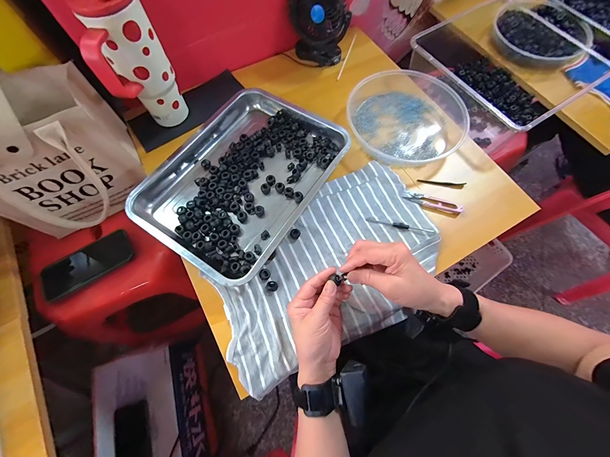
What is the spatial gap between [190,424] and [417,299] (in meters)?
0.70

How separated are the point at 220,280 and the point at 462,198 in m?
0.44

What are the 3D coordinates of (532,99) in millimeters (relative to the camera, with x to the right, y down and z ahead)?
(559, -317, 644)

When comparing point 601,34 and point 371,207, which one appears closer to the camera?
point 371,207

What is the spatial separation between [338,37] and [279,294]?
0.55 metres

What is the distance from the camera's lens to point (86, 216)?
1.688 ft

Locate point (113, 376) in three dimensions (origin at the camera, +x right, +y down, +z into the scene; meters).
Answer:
(-0.495, 0.381, 0.676)

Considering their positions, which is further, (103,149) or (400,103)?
(400,103)

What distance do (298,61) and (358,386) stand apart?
65.0 centimetres

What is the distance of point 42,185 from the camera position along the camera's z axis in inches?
16.97

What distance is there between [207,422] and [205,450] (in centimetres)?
6.4

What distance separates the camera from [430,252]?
437mm

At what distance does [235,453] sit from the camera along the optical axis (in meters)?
0.75

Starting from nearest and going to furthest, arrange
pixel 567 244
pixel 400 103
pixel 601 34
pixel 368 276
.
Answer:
pixel 368 276
pixel 400 103
pixel 601 34
pixel 567 244

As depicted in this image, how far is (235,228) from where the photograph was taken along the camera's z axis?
1.436ft

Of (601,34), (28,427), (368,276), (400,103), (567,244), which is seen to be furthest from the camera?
(567,244)

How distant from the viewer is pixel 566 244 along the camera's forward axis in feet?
3.40

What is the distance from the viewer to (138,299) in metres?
0.54

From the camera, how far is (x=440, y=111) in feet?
1.80

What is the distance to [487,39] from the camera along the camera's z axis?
675mm

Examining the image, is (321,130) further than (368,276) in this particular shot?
Yes

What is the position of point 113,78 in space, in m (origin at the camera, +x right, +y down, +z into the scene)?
(-0.282, -0.220, 0.386)

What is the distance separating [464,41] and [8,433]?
4.008 ft
